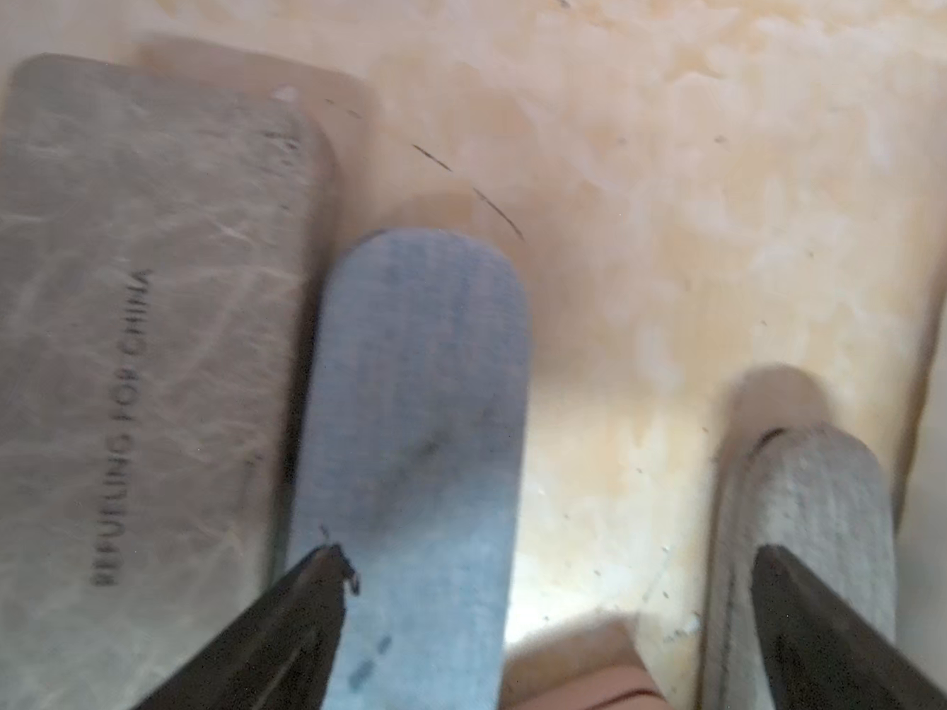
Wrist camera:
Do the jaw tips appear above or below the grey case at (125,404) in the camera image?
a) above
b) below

b) below

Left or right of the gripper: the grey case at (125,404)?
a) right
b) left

b) left

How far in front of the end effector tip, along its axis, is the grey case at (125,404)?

0.9 inches

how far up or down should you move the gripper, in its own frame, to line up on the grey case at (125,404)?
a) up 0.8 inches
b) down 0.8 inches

a) up 0.8 inches

